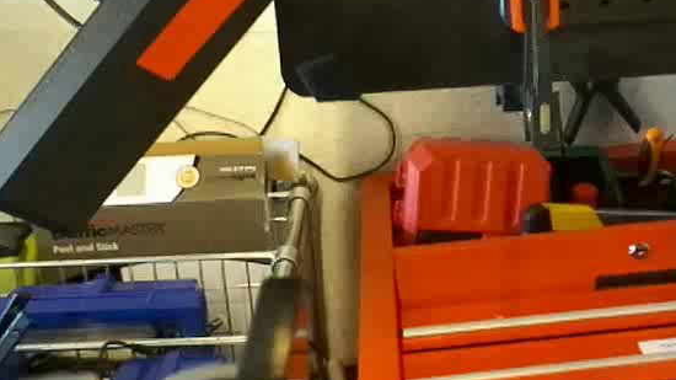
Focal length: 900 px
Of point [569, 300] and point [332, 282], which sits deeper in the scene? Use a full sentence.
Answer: Of point [569, 300] and point [332, 282], the one with the larger depth is point [332, 282].
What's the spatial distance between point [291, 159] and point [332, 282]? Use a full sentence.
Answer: The distance from point [291, 159] to point [332, 282] is 0.21 m.
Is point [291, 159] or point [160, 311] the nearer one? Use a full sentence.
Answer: Out of point [291, 159] and point [160, 311], closest to the camera is point [160, 311].
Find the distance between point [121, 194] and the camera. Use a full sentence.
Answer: In camera coordinates, point [121, 194] has a depth of 1.26 m.
